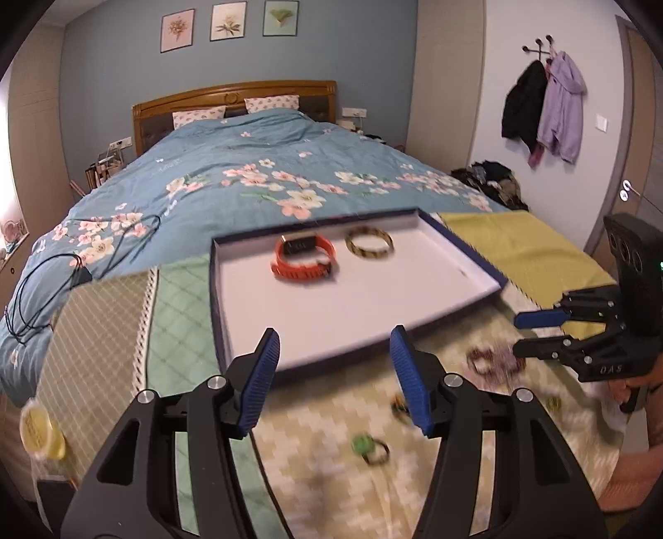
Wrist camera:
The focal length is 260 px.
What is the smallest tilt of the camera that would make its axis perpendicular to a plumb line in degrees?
39

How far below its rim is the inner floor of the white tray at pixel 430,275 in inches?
1.0

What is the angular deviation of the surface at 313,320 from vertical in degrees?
89

